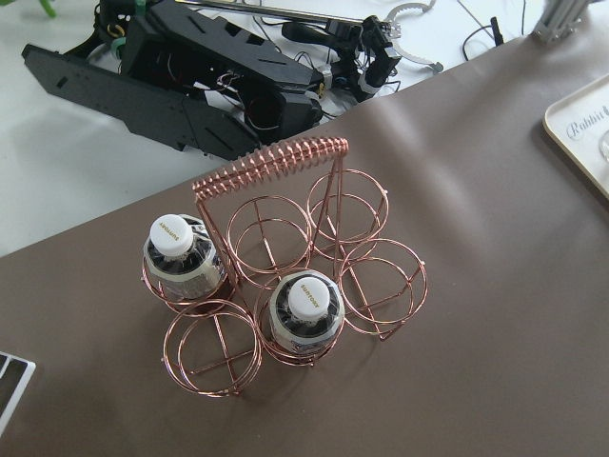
Q1. Estimate the camera's range to the surface at [425, 196].
[A] 29.4 cm
[B] 57.5 cm
A1. B

Q2. distance camera the surface at [603, 37]
[A] 65.4 cm
[B] 117.0 cm
[C] 36.6 cm
A2. A

Q3. Please compute the straight-line distance between the surface at [524, 137] and the surface at [425, 196].
[A] 16.4 cm
[B] 65.2 cm
[C] 32.7 cm
A3. A

